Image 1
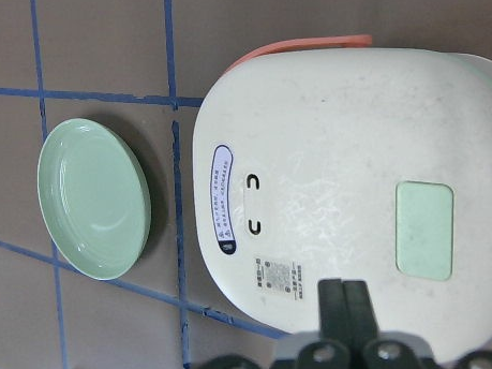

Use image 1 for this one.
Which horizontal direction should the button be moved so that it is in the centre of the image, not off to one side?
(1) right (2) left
(2)

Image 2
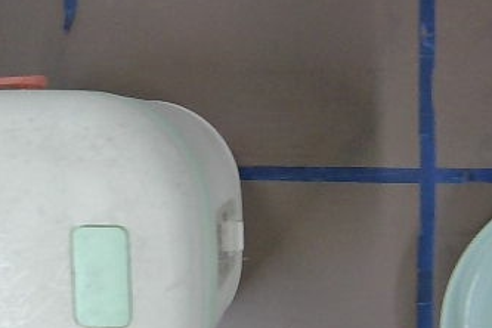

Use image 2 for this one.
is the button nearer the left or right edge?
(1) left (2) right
(1)

